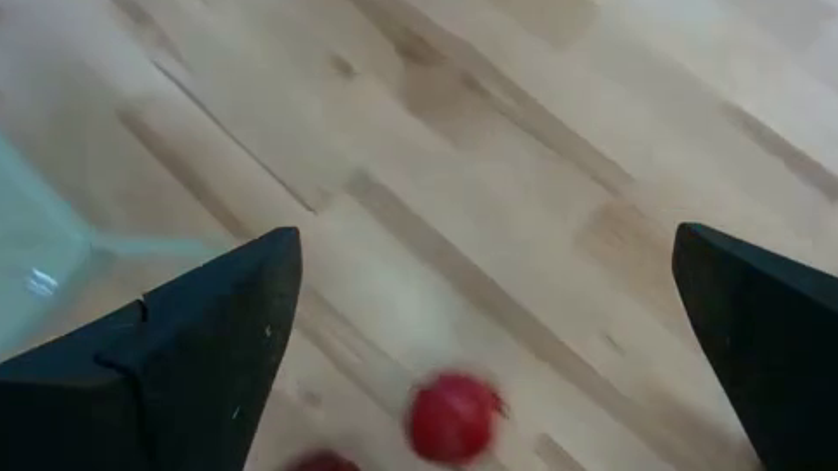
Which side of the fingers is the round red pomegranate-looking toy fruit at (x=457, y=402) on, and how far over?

0.006 m to the left

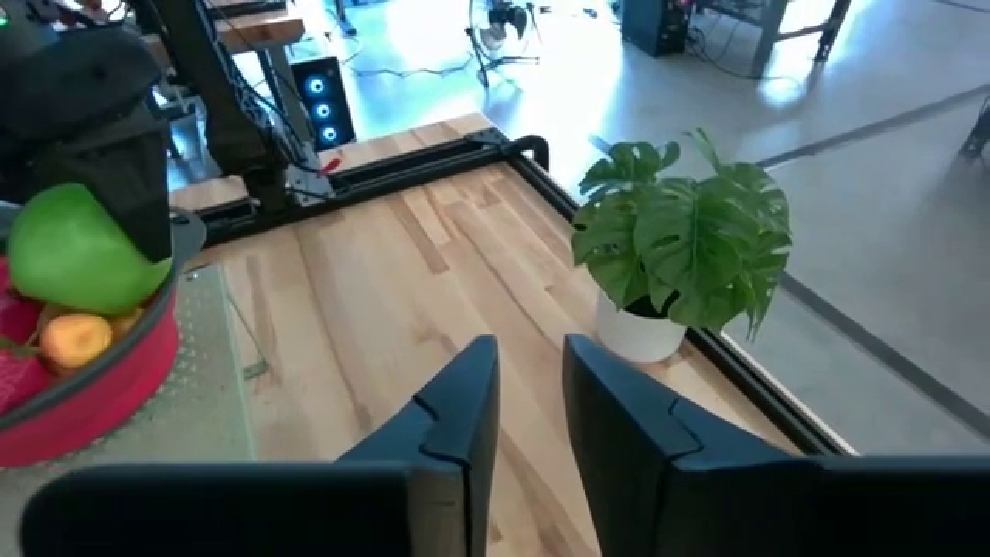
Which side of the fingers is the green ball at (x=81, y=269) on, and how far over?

0.237 m to the left

